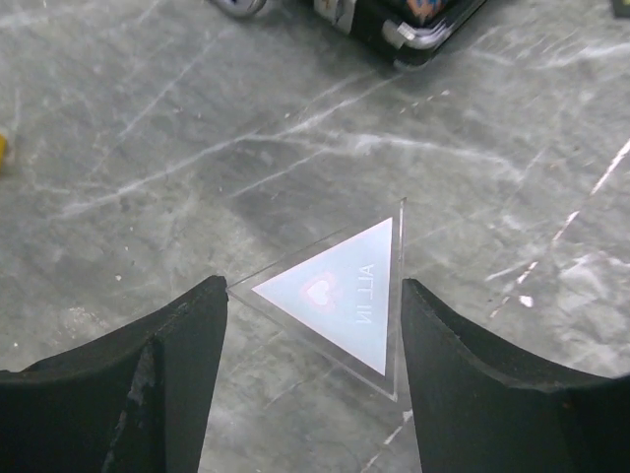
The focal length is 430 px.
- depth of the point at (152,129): 24.3 cm
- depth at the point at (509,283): 22.0 cm
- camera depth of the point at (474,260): 22.3 cm
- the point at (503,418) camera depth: 5.9 cm
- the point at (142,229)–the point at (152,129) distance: 5.9 cm
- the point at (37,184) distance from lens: 23.2 cm
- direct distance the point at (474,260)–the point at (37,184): 23.7 cm
